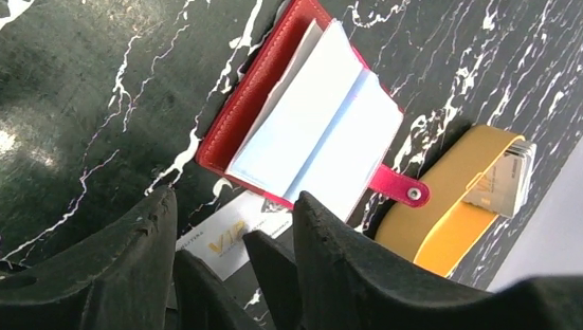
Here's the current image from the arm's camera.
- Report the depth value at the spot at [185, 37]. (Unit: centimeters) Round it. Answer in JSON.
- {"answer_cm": 20}
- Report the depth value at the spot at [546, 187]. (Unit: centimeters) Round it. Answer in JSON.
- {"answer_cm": 82}
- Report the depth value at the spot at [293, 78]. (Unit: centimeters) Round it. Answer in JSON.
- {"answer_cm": 24}
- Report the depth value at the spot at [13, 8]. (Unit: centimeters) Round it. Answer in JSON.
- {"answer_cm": 14}
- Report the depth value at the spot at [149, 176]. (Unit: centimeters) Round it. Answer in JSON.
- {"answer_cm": 21}
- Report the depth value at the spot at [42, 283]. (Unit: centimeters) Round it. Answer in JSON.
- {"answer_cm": 7}
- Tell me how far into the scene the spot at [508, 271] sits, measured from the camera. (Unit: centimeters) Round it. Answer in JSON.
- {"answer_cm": 84}
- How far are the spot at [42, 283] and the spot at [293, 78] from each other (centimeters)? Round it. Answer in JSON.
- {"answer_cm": 18}
